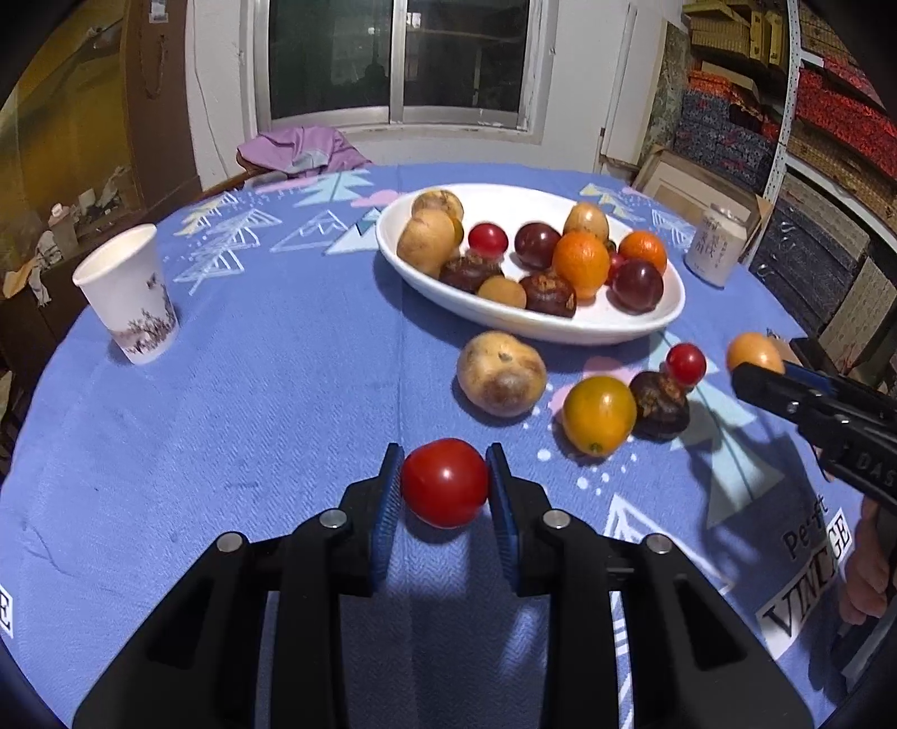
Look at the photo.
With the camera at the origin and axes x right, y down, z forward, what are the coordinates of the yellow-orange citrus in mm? (68, 19, 140)
